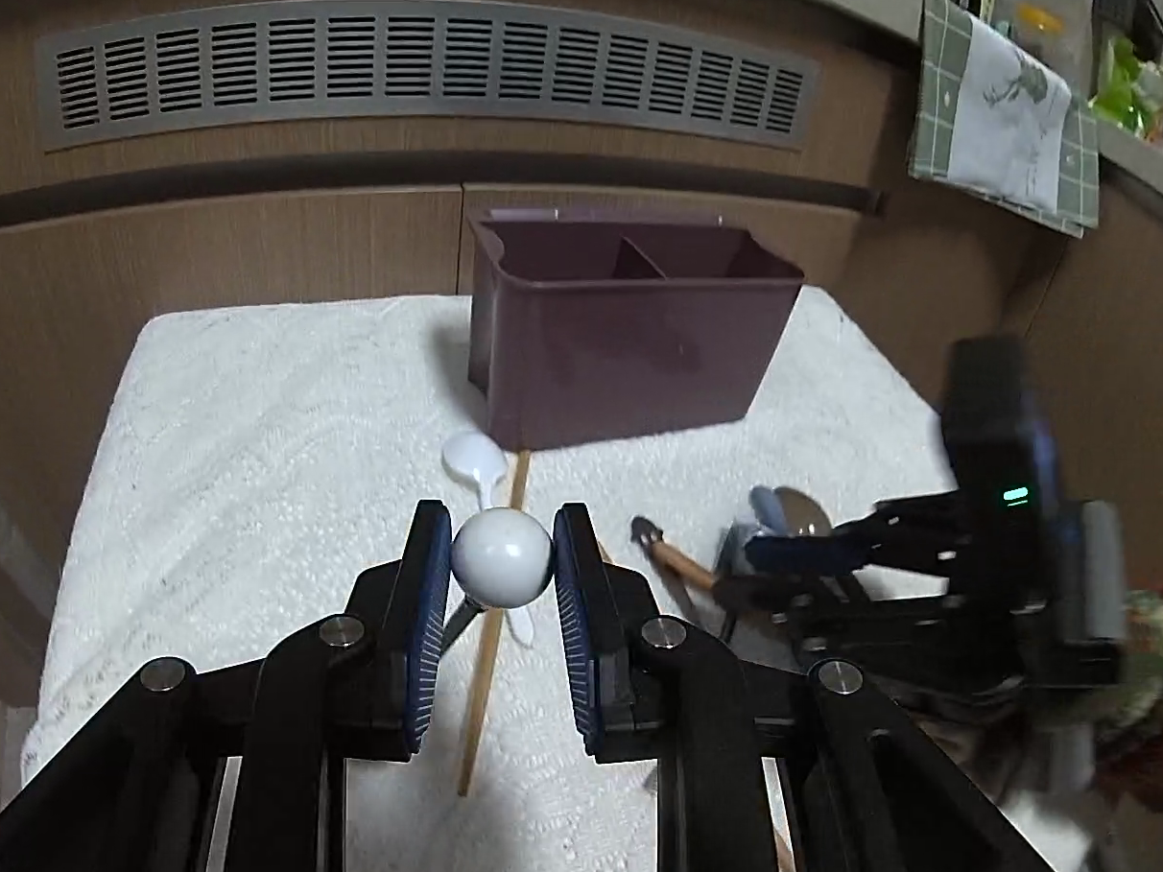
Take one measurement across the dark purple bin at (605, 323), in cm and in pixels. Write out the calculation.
Actual size ≈ 13.4 cm
Opposite edges: (635, 435), (636, 212)
Size in pixels = √((636 - 635)² + (435 - 212)²) = 223 px
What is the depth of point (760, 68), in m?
0.391
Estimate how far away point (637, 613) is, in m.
0.083
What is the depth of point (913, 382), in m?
0.693
